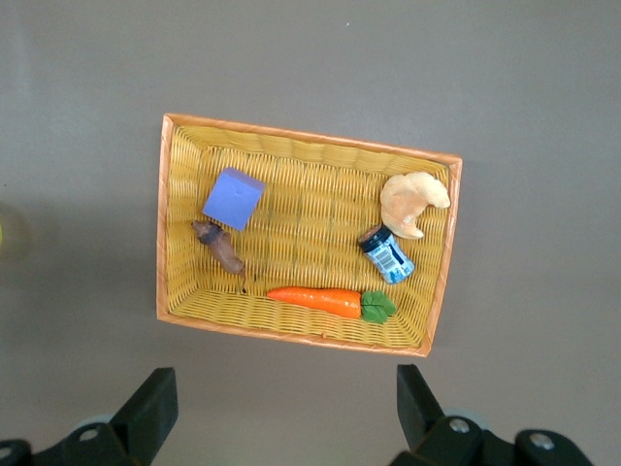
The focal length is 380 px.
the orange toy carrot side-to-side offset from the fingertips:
right: 2 inches
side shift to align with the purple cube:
left: 3 inches
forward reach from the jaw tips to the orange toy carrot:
15 inches
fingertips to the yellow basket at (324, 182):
right: 1 inch, then up: 4 inches, then forward: 16 inches
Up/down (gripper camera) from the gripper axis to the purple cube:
up
